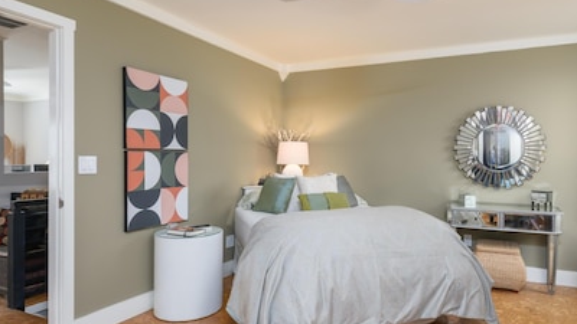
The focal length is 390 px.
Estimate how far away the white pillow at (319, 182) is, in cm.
375.1
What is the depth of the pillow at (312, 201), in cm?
353.1
